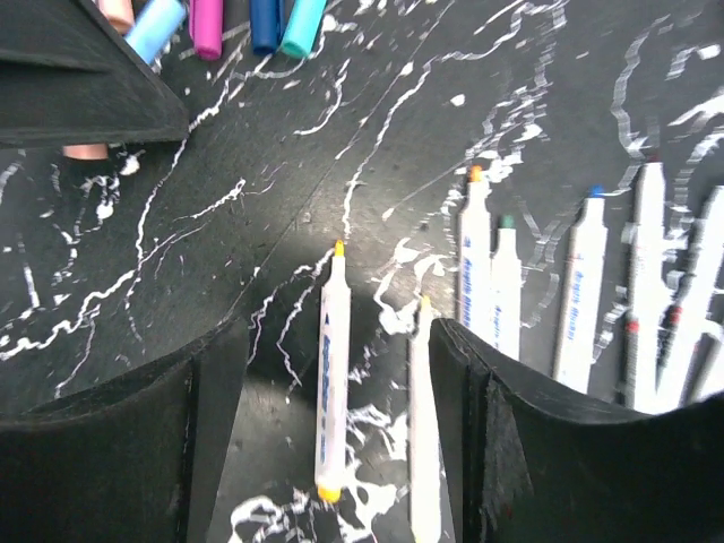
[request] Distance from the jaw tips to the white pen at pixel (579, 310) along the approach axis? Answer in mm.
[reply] 30 millimetres
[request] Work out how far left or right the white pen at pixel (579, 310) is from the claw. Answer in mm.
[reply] right: 106 millimetres
